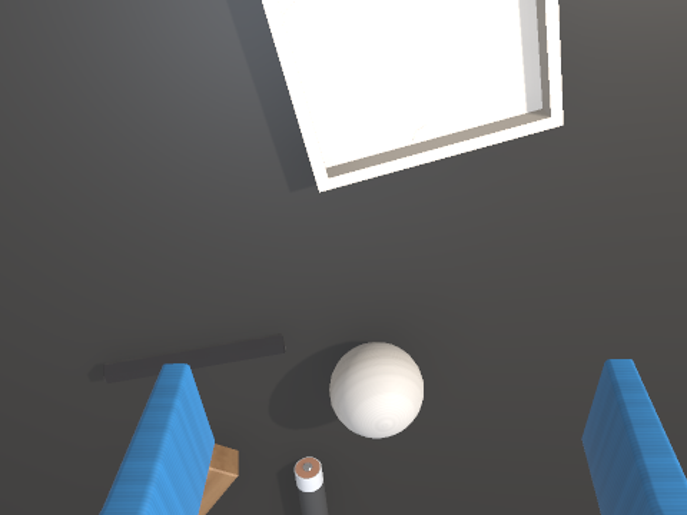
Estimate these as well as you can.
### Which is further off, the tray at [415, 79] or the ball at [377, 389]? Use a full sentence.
From the camera's viewpoint, the farther of the tray at [415, 79] and the ball at [377, 389] is the ball.

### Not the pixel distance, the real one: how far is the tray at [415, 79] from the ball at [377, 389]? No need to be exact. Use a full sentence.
A string stretched from the tray at [415, 79] to the ball at [377, 389] would measure 13 centimeters.

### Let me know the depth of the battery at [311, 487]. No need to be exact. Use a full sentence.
Seen from the camera, the battery at [311, 487] lies at a depth of 35 centimeters.

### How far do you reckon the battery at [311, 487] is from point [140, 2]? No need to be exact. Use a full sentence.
The battery at [311, 487] and point [140, 2] sit about 24 centimeters from each other.

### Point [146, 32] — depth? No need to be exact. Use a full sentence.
From where the picture was taken, point [146, 32] is about 22 centimeters away.

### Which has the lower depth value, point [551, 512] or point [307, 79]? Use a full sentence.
Looking at point [551, 512] and point [307, 79], the camera sits closer to point [307, 79].

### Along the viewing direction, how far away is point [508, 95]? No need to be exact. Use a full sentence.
Along the camera's viewing axis, point [508, 95] is 25 centimeters out.

